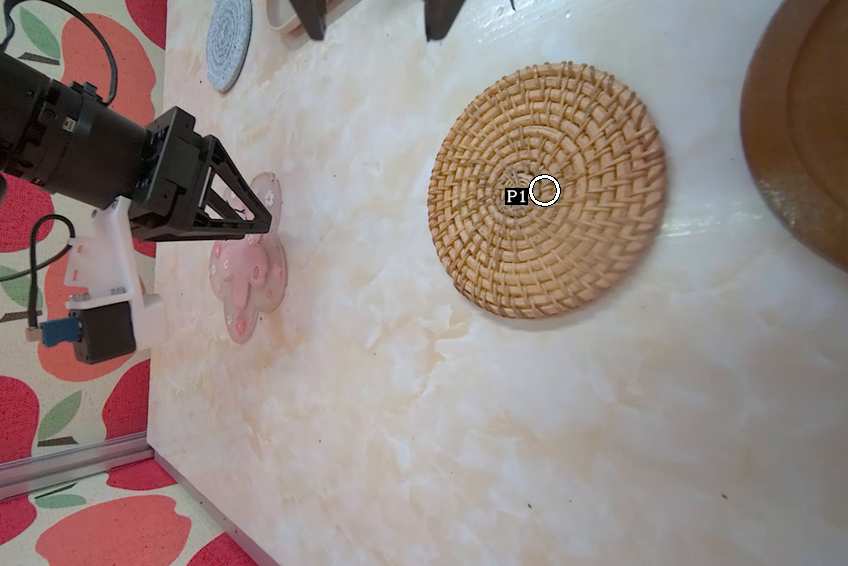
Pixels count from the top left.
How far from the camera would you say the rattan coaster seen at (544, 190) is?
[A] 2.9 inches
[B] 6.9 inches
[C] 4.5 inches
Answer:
[B]
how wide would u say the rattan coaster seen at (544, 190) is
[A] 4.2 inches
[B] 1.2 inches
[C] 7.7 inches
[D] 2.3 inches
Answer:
[A]
